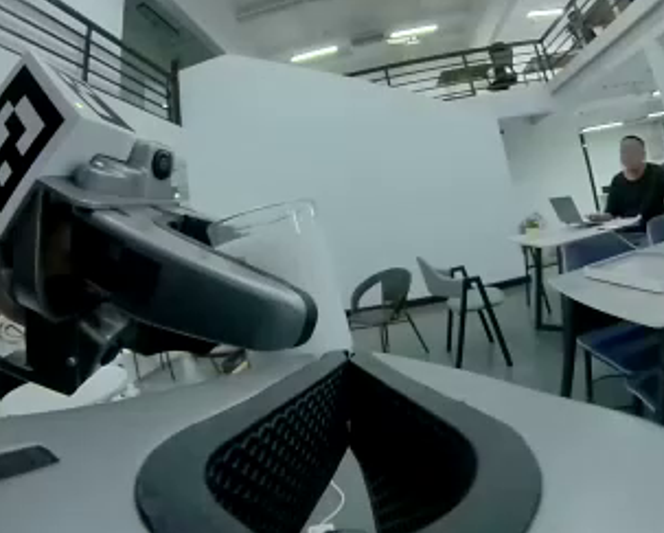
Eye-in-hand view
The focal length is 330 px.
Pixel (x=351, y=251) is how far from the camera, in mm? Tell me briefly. In this image, the depth of pixel (x=351, y=251) is roughly 3650 millimetres.
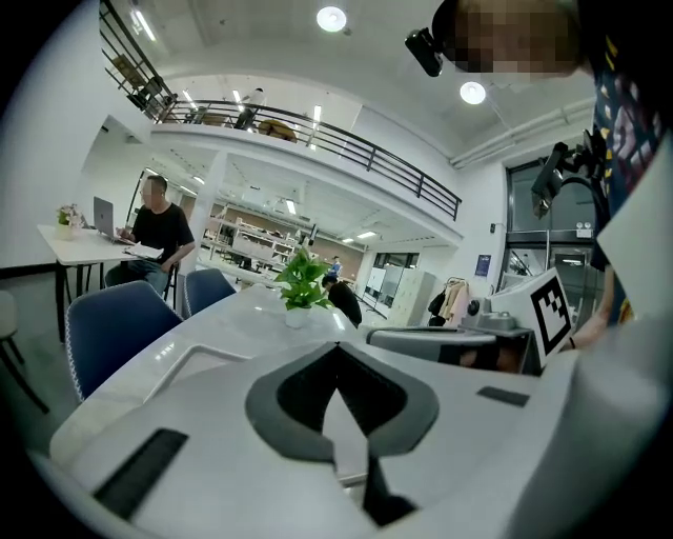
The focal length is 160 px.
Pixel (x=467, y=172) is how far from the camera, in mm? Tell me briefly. In this image, the depth of pixel (x=467, y=172) is roughly 3312 millimetres.
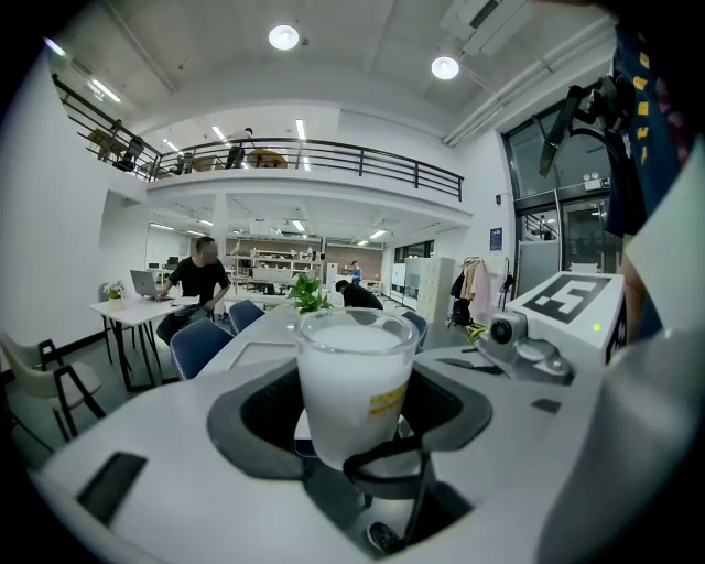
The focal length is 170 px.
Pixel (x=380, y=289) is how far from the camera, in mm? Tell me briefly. In this image, the depth of pixel (x=380, y=289) is roughly 6526 millimetres.
